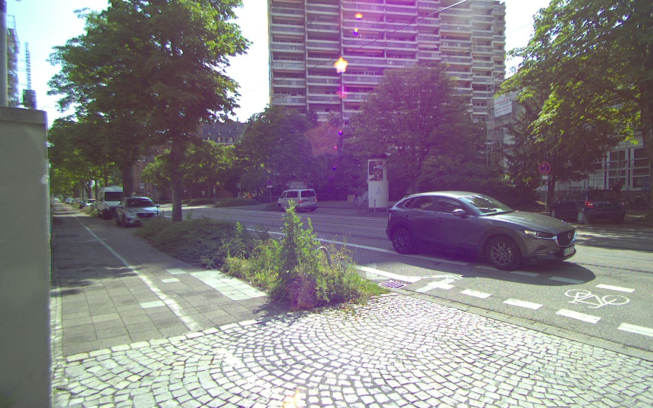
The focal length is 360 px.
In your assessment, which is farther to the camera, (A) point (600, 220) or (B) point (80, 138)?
(B) point (80, 138)

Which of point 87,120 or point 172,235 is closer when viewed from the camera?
point 172,235

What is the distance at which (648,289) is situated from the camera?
219 inches

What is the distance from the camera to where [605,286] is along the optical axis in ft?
18.9

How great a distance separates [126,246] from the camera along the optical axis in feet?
34.6

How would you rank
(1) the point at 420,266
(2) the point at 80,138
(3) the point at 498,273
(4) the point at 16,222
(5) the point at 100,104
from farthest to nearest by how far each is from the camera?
(2) the point at 80,138, (5) the point at 100,104, (1) the point at 420,266, (3) the point at 498,273, (4) the point at 16,222

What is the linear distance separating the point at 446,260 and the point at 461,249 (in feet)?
1.49

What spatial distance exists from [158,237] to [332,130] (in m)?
42.3

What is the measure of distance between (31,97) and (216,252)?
247ft

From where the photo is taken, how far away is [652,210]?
15.1 metres

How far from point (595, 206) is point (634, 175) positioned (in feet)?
47.3

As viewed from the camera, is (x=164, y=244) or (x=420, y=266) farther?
(x=164, y=244)

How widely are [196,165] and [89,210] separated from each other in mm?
28558

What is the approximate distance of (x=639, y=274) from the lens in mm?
6332

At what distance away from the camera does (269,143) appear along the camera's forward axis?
135 ft

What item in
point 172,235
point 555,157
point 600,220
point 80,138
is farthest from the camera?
point 80,138

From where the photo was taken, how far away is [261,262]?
7.25 m

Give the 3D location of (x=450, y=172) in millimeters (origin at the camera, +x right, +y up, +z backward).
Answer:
(10211, 2487, -29805)

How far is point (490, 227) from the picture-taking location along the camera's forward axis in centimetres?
752

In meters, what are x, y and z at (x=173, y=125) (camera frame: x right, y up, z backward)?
(-5.50, 2.74, -13.04)

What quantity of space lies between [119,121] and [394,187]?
22684 mm

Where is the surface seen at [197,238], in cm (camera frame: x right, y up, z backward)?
(-326, -84, -914)

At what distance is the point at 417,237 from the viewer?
29.1 ft
